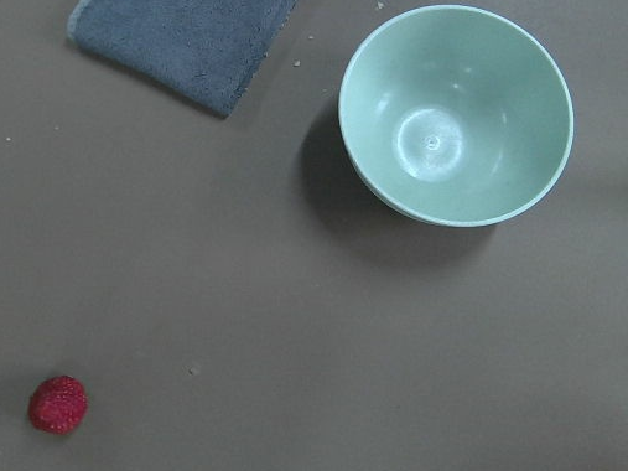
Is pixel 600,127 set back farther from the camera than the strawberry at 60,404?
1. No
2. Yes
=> 2
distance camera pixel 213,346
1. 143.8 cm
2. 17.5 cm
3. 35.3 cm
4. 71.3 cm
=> 3
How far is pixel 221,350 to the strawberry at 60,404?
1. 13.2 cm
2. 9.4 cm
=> 2
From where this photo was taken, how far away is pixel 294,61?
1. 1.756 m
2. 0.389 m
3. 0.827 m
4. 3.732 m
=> 2
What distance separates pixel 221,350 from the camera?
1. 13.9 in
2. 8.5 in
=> 1
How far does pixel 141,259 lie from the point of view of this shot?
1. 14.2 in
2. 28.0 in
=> 1
